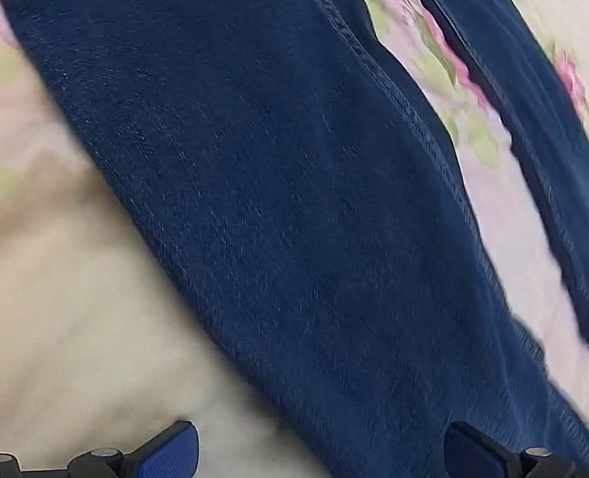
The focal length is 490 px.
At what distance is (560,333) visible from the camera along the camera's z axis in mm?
328

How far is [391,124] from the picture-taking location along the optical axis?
23.0 cm

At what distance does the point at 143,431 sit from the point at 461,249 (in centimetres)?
16.9

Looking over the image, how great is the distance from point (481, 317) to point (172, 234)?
156 millimetres

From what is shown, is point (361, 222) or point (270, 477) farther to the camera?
point (361, 222)

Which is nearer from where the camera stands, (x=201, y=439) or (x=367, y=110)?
(x=201, y=439)

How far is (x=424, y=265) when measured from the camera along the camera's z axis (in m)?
0.220

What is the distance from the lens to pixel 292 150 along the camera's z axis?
198mm

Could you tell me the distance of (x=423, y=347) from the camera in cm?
21.0

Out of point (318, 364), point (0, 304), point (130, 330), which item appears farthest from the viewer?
point (318, 364)

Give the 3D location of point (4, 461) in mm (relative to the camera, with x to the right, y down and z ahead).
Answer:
(-63, 44, 83)

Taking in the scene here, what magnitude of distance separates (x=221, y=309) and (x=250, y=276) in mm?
17

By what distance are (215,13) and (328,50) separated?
5.8 cm

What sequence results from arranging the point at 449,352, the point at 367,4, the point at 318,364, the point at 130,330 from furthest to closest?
the point at 367,4, the point at 449,352, the point at 318,364, the point at 130,330

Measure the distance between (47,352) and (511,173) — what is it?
0.316 metres

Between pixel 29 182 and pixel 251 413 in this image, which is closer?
pixel 29 182

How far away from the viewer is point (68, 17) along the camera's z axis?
155 mm

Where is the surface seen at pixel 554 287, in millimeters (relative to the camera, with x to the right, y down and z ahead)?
(200, 32, 338)

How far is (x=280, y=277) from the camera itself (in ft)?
0.597

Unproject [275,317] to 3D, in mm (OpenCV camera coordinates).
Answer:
(-7, 29, 176)

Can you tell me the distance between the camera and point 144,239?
0.517 feet

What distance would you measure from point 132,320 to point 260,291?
4.8 centimetres

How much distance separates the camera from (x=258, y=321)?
0.172 meters
